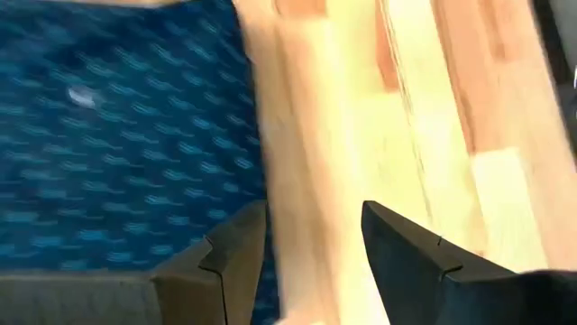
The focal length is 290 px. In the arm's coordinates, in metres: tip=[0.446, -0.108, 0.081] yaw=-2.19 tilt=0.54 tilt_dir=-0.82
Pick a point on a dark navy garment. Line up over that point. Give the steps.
Dark navy garment: at (131, 165)
Where the gripper would land: (289, 217)
Error right in the image ≈ -0.101 m
Error up in the image ≈ 0.032 m
Image right, in the arm's axes = (cos(yaw), sin(yaw)) = (cos(-2.19), sin(-2.19)) = (-0.580, -0.814)
Image up, in the arm's axes = (-sin(yaw), cos(yaw)) = (0.814, -0.580)
Move = error right * image right + error up * image up = -0.101 * (-0.580, -0.814) + 0.032 * (0.814, -0.580) = (0.085, 0.064) m
Goal = tip + move = (0.446, -0.108) + (0.085, 0.064) = (0.531, -0.044) m
Distance to move = sqrt(0.085^2 + 0.064^2) = 0.106 m
Lined up before the move (within 0.02 m)? 0.106 >= 0.02, so no
